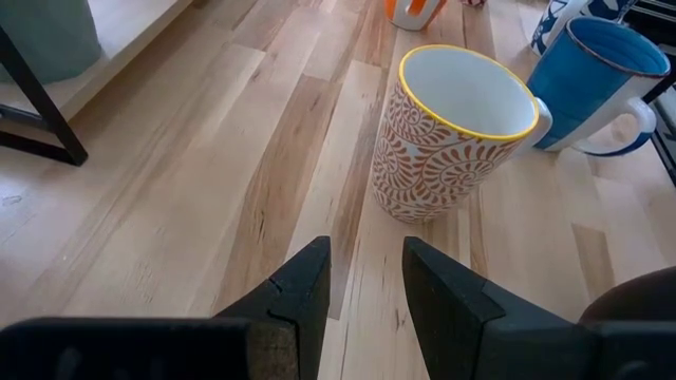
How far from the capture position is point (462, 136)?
0.179m

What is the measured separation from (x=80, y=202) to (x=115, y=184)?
0.077 feet

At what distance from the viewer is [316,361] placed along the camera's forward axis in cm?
8.1

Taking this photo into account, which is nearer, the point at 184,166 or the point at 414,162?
the point at 414,162

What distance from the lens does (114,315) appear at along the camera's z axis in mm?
192

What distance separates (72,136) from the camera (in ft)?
0.739

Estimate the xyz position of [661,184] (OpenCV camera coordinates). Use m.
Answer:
(0.335, -0.010, 0.353)

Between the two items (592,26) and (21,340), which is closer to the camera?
(21,340)

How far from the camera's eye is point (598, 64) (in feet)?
0.865

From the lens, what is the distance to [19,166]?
23.3cm

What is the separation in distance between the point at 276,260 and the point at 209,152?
10.6 cm

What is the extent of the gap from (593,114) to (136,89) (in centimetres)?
39.6

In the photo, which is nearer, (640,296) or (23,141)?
(640,296)

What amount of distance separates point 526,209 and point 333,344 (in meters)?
0.206

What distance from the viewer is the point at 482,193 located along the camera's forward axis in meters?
0.298

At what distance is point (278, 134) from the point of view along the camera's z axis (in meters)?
0.295

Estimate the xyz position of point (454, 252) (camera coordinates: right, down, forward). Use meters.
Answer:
(0.087, 0.045, 0.258)

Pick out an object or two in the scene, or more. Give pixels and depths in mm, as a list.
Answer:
- patterned mug (454,133): 179 mm
